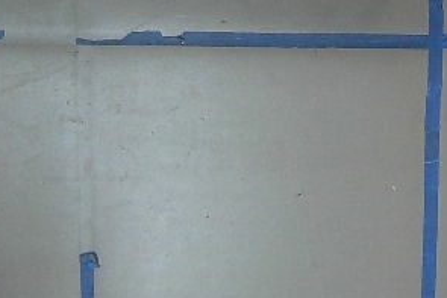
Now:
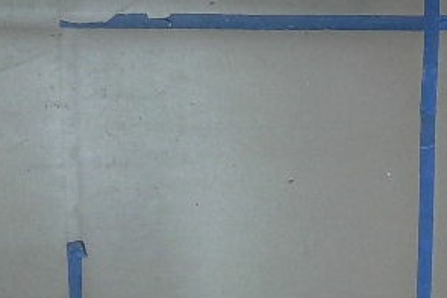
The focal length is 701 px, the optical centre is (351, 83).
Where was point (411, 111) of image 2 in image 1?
[416, 126]
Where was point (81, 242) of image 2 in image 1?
[93, 254]
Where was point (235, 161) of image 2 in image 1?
[244, 174]
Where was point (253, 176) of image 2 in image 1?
[262, 189]
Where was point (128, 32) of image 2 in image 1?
[142, 49]
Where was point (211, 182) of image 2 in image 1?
[221, 195]
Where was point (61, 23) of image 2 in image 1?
[77, 40]
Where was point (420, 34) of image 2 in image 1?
[424, 52]
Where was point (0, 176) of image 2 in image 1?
[16, 188]
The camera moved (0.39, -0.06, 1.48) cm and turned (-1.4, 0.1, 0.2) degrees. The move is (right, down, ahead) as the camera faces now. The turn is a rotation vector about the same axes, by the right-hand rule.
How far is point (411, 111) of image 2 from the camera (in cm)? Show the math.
In image 1: (416, 126)
Lens distortion: small
Without the rotation = (416, 126) rotated by (1.4, -0.1, -0.2) degrees = (415, 109)
Shift in x = 415 − 411 = 4 px, too small to triangulate
Estimated depth ≈ 47.9 cm
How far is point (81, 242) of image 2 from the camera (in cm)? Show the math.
In image 1: (93, 254)
Lens distortion: small
Without the rotation = (93, 254) rotated by (1.4, -0.1, -0.2) degrees = (94, 237)
Shift in x = 94 − 81 = 13 px
Pixels from centre = 94 − 351 = -257 px
Depth = (focal length × move right − pixels from centre × move ahead) / shift = (701 × 0.39 − (-257) × 1.48) / 13 = (273.39 − (-380.36)) / 13 = 653.75 / 13 = 50.3 cm
